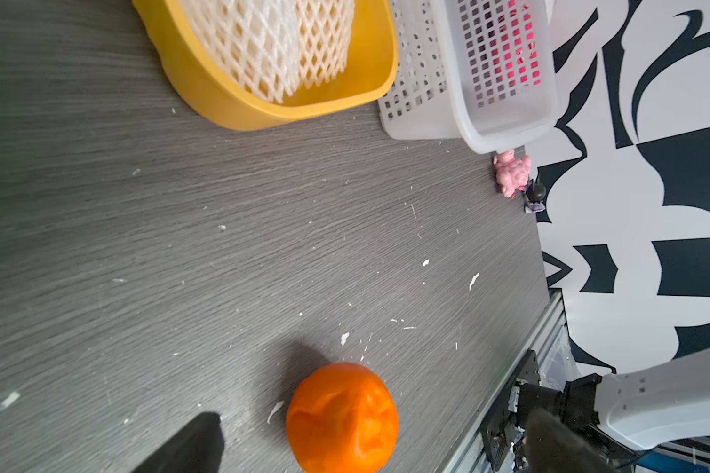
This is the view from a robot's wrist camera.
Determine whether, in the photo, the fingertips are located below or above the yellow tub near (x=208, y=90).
Below.
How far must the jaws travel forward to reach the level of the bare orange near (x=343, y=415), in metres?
0.072 metres.
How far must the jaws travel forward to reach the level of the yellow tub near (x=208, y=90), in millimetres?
118 millimetres.
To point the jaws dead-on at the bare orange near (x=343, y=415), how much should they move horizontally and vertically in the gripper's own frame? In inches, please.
Left 0.5 inches, then down 3.4 inches.
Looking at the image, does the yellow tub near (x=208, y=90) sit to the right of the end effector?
No.
